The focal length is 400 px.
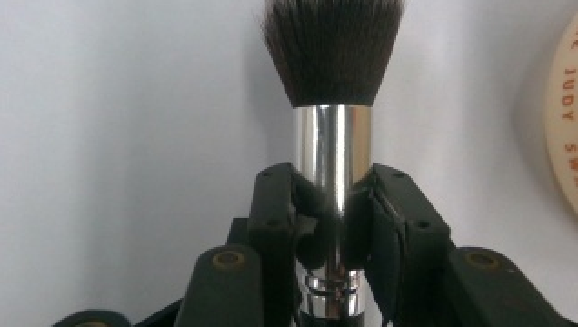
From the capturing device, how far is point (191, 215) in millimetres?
128

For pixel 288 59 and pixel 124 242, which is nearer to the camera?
pixel 288 59

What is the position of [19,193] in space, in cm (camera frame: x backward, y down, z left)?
(-13.0, 1.0, 8.9)

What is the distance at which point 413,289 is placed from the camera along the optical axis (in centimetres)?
7.3

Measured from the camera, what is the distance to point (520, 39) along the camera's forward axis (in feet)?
0.42

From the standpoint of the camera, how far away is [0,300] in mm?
129

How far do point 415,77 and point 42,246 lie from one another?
0.437ft

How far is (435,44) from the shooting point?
128mm

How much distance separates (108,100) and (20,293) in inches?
2.75

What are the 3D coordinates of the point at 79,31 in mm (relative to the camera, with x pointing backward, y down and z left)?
(-131, -43, 69)

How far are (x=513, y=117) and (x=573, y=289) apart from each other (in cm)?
5.9

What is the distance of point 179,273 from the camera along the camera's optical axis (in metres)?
0.13

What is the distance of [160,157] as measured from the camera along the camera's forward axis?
0.13 meters

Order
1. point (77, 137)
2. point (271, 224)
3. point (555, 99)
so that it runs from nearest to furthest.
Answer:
1. point (271, 224)
2. point (555, 99)
3. point (77, 137)

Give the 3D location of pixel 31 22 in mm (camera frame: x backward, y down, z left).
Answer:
(-132, -46, 84)

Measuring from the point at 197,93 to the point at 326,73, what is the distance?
0.06 m

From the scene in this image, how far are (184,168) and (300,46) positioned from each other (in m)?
0.06

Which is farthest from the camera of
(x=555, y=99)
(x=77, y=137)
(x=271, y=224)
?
(x=77, y=137)

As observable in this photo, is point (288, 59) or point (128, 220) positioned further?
point (128, 220)

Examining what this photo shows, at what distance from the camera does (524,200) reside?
12.5cm

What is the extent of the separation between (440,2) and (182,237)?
4.44 inches

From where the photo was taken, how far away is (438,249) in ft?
0.24
